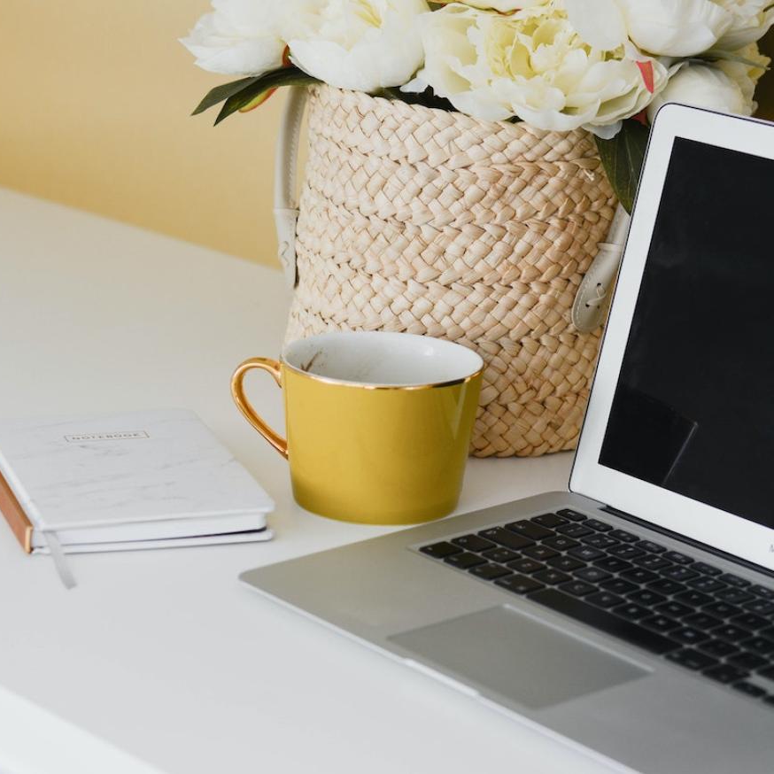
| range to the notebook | 1.056 metres |
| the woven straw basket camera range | 1.109 metres |
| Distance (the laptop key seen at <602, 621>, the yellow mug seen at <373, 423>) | 0.152 metres |
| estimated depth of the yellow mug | 1.043 metres |
